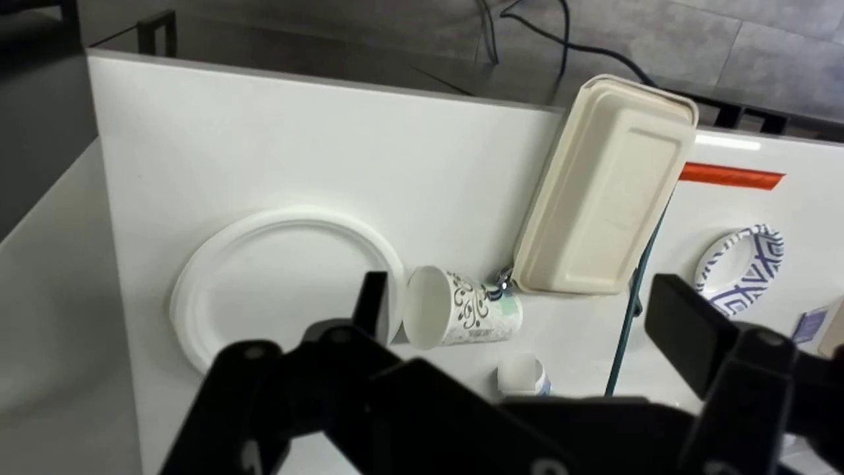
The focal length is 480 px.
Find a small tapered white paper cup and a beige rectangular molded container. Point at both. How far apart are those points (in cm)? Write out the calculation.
Small tapered white paper cup: at (465, 309), depth ≈ 48.2 cm
Beige rectangular molded container: at (606, 191), depth ≈ 47.2 cm
Difference in the image plane ≈ 18.0 cm
Depth difference = 48.2 - 47.2 = 1.0 cm
Distance = √(difference in the image plane² + depth difference²) = √(18.0² + 1.0²) = 18.0 cm
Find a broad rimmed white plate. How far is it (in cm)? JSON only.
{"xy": [271, 277], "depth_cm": 47.2}
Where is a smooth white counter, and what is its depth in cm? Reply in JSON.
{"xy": [277, 155], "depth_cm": 42.2}
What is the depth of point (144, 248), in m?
0.424
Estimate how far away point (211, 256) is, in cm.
43.5
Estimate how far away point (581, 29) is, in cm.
130.0
